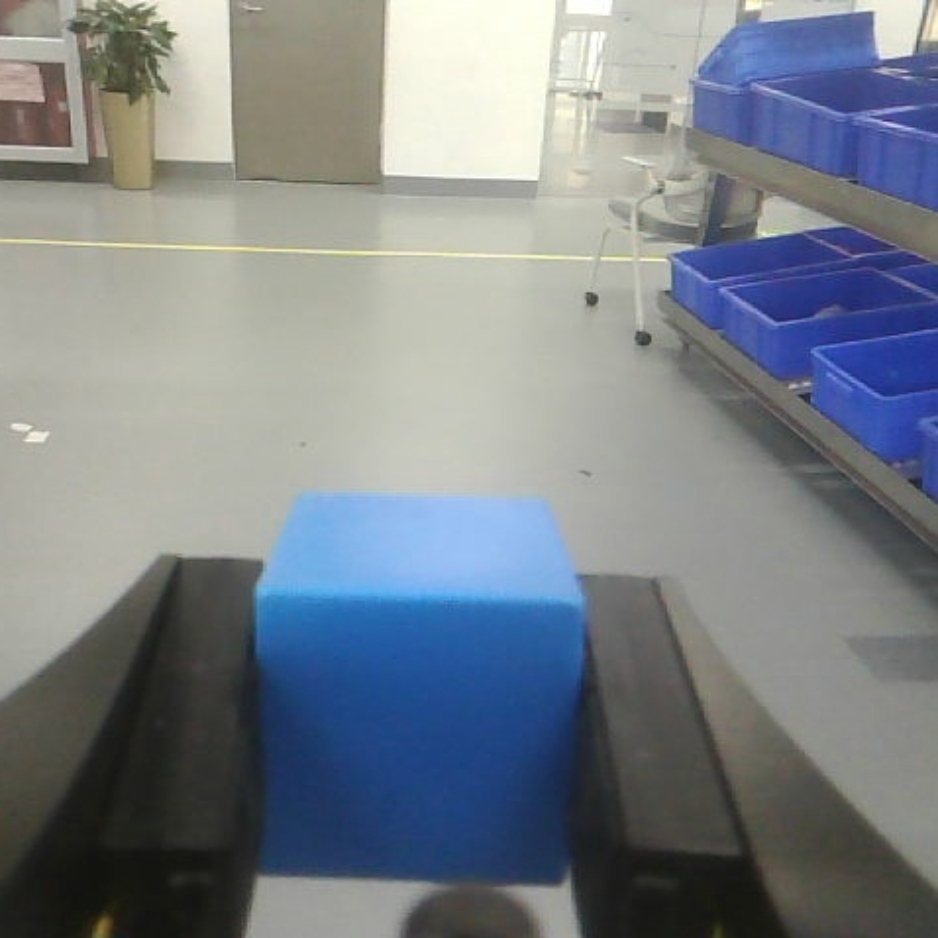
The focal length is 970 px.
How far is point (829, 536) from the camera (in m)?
2.21
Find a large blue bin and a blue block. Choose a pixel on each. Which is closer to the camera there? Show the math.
Large blue bin: pixel (893, 367), depth ≈ 231.1 cm
Blue block: pixel (422, 619), depth ≈ 9.6 cm
Compare the depths: 9.6 < 231.1
Closer to the camera: blue block
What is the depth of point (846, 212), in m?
2.20
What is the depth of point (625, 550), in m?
2.12
